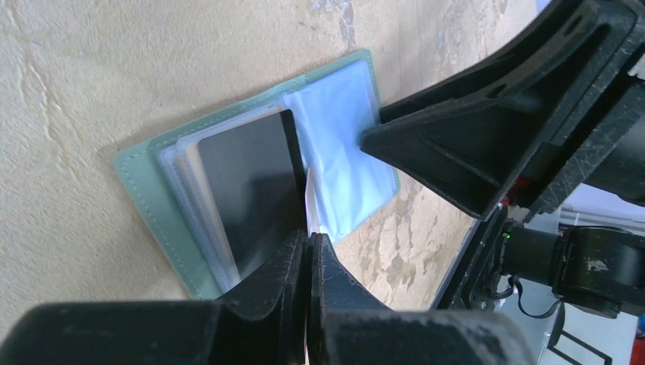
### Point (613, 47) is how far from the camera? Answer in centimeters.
approx. 11.3cm

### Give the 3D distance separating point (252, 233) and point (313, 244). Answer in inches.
approx. 2.2in

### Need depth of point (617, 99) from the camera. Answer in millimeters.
approx. 121mm

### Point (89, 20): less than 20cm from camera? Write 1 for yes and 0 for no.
1

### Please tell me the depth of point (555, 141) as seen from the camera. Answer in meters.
approx. 0.136m

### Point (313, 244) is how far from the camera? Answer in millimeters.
approx. 120mm

